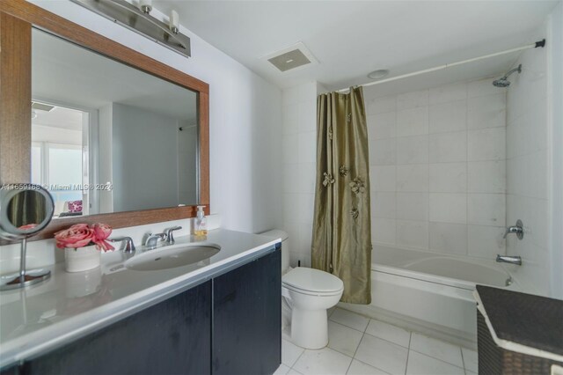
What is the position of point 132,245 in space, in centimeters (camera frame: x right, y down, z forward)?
(-73, 28, 104)

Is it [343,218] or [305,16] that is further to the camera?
[343,218]

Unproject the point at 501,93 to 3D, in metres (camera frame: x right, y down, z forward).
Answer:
(2.00, -0.85, 1.93)

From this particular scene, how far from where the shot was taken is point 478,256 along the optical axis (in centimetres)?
204

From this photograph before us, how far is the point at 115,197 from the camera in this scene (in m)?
1.05

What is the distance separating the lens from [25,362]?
1.49 ft

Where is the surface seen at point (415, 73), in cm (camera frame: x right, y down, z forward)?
(103, -87, 163)

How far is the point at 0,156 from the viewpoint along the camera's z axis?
0.75m

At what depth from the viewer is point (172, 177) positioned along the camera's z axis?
130 cm

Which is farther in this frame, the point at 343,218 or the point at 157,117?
the point at 343,218

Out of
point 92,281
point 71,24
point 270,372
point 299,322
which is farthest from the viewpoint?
point 299,322

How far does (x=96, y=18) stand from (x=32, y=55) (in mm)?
325

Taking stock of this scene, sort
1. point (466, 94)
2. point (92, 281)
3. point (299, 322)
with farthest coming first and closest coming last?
point (466, 94) > point (299, 322) > point (92, 281)

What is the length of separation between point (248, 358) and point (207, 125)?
4.50 feet

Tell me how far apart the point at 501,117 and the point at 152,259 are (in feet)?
9.75

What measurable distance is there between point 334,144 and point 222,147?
973 mm

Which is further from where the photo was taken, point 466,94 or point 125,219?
point 466,94

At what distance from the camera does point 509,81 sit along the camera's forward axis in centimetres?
179

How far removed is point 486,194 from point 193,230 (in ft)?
8.53

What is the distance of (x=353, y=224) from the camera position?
73.3 inches

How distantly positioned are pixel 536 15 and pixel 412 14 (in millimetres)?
733

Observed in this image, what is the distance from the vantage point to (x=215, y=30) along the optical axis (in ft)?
4.49

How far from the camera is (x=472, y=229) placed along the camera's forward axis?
6.77 ft
